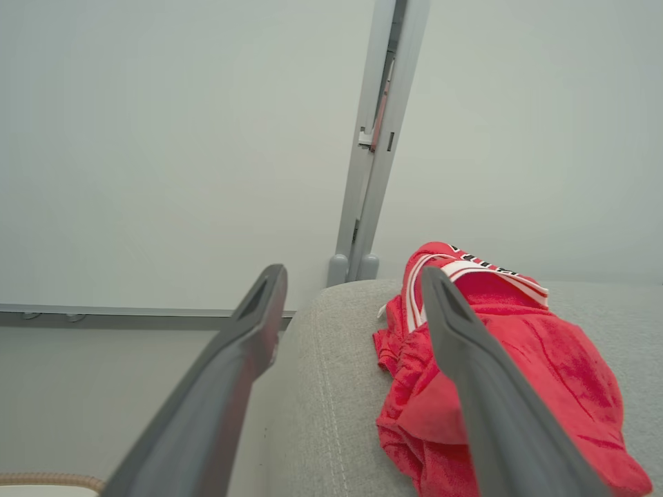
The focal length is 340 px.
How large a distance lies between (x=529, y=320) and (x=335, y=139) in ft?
1.60

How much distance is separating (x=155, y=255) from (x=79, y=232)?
0.444ft

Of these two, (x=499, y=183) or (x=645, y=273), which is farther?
(x=645, y=273)

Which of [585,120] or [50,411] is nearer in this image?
[50,411]

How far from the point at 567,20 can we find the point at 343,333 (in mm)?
661

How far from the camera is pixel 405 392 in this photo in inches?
9.42

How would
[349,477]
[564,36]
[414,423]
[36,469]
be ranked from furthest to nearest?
1. [564,36]
2. [36,469]
3. [349,477]
4. [414,423]

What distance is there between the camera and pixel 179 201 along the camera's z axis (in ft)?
2.06

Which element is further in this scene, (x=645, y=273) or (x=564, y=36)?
(x=645, y=273)

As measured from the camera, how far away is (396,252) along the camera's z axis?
750mm

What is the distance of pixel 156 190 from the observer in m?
0.61

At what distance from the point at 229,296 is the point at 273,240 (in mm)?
166

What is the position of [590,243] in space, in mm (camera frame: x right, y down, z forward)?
(641, -12, 810)

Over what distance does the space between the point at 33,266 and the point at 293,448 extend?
65.4cm

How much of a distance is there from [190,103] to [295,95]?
170mm

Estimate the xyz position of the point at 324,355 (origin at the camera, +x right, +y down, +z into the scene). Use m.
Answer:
(-0.007, 0.112, 0.356)

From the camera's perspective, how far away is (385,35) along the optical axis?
0.55 metres

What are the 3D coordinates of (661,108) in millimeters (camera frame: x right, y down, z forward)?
(689, -294, 660)

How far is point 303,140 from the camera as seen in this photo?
23.95 inches

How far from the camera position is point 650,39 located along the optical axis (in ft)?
1.94

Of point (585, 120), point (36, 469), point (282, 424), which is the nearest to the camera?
point (282, 424)

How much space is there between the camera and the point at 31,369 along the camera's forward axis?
64.9 cm

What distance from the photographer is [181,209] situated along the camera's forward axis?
636 millimetres
